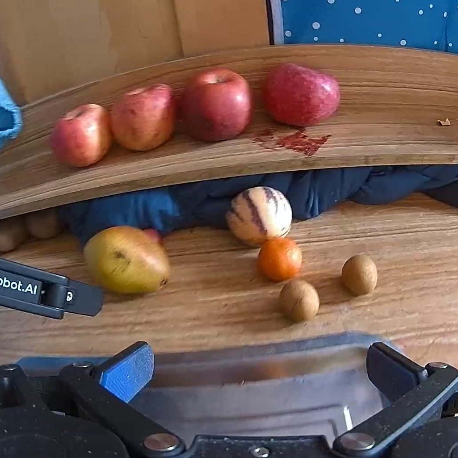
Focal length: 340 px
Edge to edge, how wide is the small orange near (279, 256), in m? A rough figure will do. 0.03 m
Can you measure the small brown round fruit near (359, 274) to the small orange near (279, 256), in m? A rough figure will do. 0.06 m
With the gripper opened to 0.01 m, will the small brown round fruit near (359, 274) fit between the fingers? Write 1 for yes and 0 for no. 0
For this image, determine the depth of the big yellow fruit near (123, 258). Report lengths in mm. 228 mm
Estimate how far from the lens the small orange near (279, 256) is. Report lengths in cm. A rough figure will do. 24 cm
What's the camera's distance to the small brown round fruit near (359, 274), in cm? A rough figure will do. 23 cm
